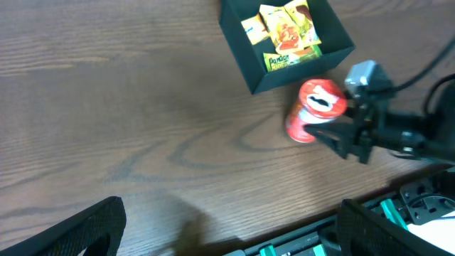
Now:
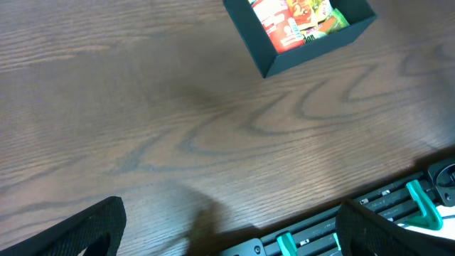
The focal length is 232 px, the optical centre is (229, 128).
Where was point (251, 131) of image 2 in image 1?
[239, 146]
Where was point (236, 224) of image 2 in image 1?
[221, 236]
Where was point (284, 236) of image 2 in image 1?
[266, 249]
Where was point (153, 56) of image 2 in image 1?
[150, 71]
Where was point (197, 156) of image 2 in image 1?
[187, 168]
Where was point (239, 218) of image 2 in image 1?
[224, 230]
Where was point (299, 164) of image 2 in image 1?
[283, 180]
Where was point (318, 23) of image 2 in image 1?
[304, 49]
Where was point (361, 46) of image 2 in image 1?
[343, 74]
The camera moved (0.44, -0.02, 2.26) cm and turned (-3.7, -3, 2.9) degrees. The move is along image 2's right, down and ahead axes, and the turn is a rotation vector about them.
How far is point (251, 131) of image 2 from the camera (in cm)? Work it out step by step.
Same point in image 1: (239, 146)
Lens distortion: small
With the camera's turn undone = (239, 146) rotated by (3.7, 3, -2.9) degrees = (252, 130)
Parallax in x = 252 − 251 = 1 px, too small to triangulate
Depth by eye ≈ 39.8 cm
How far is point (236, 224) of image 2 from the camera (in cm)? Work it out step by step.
Same point in image 1: (221, 236)
Lens distortion: small
With the camera's turn undone = (221, 236) rotated by (3.7, 3, -2.9) degrees = (238, 218)
Parallax in y = 218 − 224 = -6 px, too small to triangulate
Depth by eye ≈ 36.2 cm
